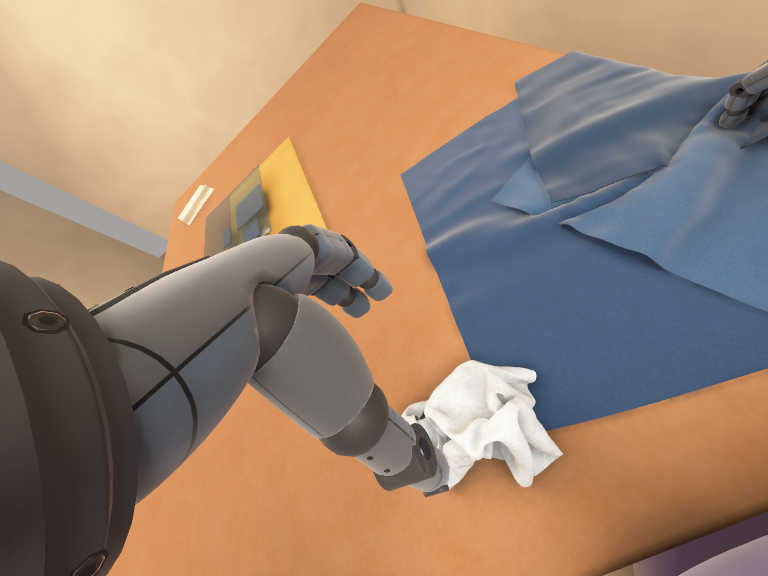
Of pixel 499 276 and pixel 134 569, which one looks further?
pixel 134 569

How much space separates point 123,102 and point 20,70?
0.488 m

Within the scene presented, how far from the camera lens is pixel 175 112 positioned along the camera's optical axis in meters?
2.206

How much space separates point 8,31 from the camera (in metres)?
1.679

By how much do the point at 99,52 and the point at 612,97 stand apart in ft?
9.628

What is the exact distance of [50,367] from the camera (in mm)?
33

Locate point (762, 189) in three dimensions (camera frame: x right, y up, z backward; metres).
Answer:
(0.350, 0.091, -0.262)

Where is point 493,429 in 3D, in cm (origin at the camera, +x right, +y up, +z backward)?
(8.8, -11.4, -22.8)

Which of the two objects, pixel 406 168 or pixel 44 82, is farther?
pixel 44 82

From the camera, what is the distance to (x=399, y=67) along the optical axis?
735mm

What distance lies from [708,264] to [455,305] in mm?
239

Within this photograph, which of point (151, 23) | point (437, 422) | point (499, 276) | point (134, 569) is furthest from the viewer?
point (151, 23)

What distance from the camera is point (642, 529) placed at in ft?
0.728

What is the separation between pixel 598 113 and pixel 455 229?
0.229 meters

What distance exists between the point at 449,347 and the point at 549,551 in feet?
0.660

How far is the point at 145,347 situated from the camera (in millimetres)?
45

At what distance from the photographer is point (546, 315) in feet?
1.043

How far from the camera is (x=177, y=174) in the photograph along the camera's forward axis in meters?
2.503

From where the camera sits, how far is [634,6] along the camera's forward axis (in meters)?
0.899

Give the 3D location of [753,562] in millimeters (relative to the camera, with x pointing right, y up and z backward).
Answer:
(184, -137, -141)

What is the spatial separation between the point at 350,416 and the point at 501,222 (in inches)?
14.61

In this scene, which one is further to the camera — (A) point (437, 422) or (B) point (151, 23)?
(B) point (151, 23)

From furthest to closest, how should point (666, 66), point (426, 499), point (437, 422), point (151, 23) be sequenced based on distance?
point (151, 23)
point (666, 66)
point (426, 499)
point (437, 422)
